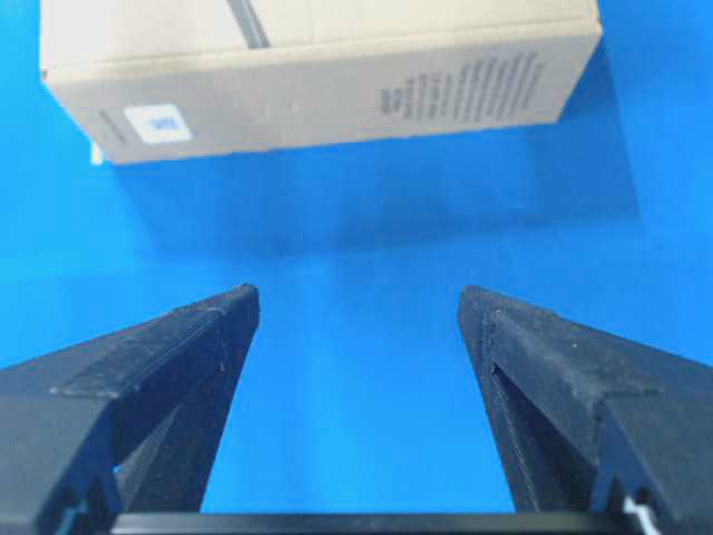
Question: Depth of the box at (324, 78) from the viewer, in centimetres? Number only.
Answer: 28.1

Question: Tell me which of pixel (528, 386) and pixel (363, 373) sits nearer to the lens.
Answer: pixel (528, 386)

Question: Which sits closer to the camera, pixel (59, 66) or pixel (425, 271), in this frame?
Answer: pixel (59, 66)

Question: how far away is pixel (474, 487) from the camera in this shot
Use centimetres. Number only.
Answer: 28.9

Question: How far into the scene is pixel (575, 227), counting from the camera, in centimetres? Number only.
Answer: 31.7

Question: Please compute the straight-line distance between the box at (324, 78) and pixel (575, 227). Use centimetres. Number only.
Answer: 12.7

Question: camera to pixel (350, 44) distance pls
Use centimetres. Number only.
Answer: 26.8

